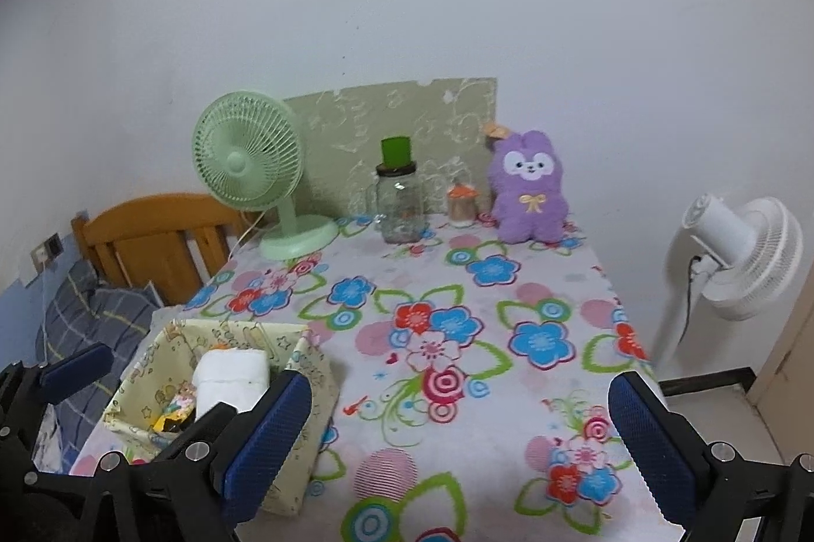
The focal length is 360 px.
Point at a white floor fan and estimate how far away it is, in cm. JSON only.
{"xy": [752, 244], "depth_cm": 54.2}
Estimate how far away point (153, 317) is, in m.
0.647
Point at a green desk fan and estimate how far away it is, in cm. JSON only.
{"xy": [249, 160], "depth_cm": 47.4}
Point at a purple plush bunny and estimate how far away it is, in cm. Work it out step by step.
Location: (525, 173)
Opposite edges: (495, 192), (560, 184)
Size in pixels = √((560 − 495)² + (192 − 184)²) = 65 px
Physical size ≈ 11.8 cm
Depth = focal length × physical size ÷ size in pixels = 360 × 11.8 ÷ 65 = 65.4 cm
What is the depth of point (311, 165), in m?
0.708
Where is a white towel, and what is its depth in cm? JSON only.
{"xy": [232, 376], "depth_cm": 25.1}
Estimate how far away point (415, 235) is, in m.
0.642
